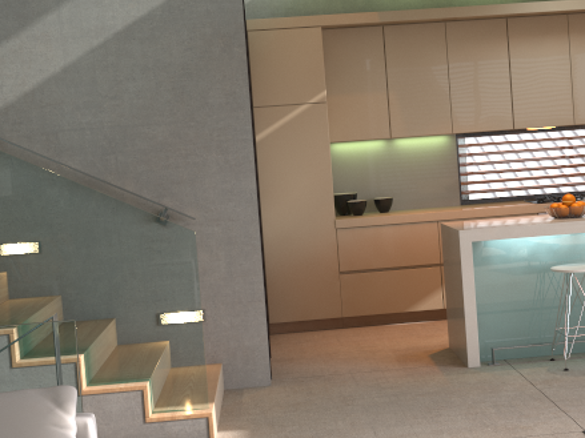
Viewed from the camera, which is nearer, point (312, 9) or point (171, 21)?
point (171, 21)

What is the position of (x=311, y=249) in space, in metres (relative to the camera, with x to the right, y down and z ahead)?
(0.16, 0.25, 9.62)

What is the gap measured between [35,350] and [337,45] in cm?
609

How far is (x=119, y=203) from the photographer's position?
6.20m

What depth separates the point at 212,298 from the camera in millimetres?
7575

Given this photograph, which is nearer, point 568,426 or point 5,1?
point 568,426

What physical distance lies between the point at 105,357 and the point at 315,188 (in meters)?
3.68

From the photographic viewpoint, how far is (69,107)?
7480 mm

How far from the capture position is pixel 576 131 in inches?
409

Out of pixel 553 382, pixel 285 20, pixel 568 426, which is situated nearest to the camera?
pixel 568 426

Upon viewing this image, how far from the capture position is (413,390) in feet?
23.3

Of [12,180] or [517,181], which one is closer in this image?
[12,180]

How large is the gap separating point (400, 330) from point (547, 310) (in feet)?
5.85

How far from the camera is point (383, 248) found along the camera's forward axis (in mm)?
9632

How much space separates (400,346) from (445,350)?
431 millimetres

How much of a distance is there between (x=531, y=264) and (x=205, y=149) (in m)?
2.28

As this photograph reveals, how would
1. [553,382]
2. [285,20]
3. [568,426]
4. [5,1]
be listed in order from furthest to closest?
[285,20], [5,1], [553,382], [568,426]

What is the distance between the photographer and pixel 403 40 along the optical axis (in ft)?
32.0

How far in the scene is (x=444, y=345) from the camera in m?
8.53

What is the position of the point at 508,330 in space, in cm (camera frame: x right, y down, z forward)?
(144, 75, 780)

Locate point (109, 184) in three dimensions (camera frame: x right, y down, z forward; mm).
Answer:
(-1127, -217, 7395)

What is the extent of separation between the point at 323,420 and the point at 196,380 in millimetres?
774

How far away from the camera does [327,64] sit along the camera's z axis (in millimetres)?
9763
